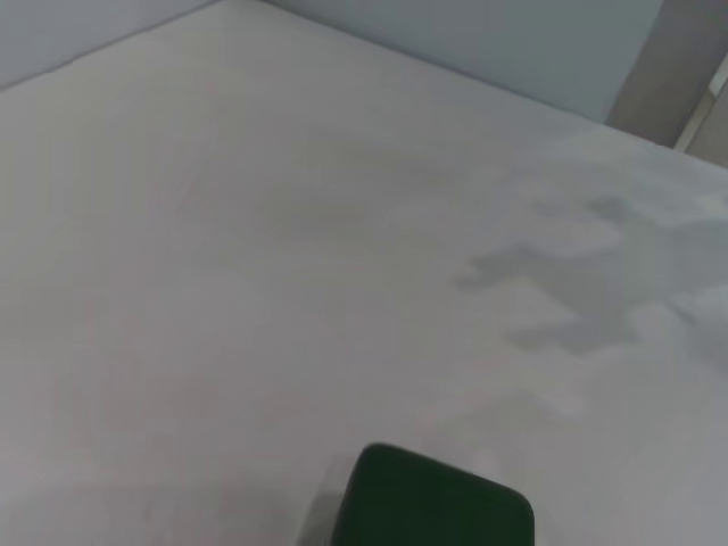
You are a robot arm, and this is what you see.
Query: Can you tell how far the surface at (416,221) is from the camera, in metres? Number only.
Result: 0.440
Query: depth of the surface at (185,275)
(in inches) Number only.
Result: 13.5
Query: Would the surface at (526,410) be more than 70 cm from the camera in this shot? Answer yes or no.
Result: No
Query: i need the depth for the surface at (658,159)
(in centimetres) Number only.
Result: 64.0
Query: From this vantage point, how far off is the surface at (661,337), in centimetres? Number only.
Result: 40.8
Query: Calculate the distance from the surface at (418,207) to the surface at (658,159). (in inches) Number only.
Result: 12.0
